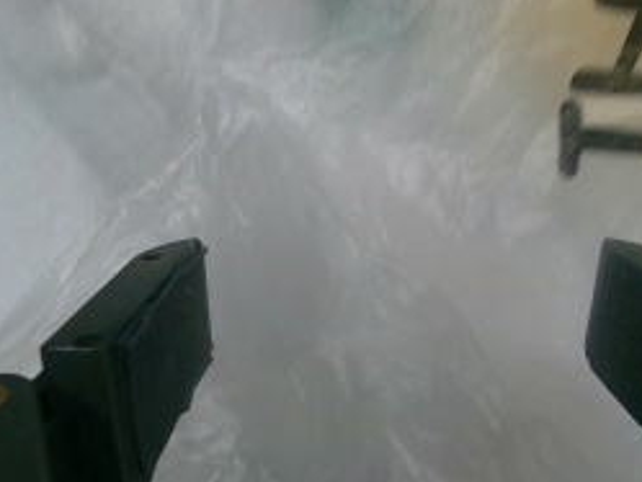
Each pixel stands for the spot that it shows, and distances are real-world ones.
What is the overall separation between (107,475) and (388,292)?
95mm

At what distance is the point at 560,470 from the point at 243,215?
109 millimetres

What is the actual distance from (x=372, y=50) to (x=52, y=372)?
163mm

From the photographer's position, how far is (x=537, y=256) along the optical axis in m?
0.157

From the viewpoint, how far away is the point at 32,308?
150 mm

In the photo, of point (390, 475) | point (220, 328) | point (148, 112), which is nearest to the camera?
point (390, 475)

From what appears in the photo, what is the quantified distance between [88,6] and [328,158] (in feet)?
0.363

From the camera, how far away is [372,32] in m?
0.205

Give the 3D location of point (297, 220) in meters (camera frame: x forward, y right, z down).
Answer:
(0.166, -0.007, -0.006)

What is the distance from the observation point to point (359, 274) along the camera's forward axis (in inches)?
6.20

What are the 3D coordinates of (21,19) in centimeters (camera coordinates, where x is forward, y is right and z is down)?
(20.6, -10.5, -7.8)

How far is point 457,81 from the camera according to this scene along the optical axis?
0.627 ft

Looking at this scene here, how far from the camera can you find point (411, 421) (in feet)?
0.449

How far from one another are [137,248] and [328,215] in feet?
0.179

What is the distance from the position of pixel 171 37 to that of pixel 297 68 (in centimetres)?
4.7

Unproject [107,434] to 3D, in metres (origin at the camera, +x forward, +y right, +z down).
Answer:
(0.071, -0.027, 0.025)

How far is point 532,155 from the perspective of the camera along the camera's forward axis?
0.572ft

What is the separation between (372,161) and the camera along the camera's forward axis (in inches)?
6.91

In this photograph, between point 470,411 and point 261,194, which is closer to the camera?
point 470,411

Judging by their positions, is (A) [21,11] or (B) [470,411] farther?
(A) [21,11]

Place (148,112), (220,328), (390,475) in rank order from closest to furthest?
1. (390,475)
2. (220,328)
3. (148,112)

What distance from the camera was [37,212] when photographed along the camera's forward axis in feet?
0.535

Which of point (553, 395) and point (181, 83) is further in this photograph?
point (181, 83)
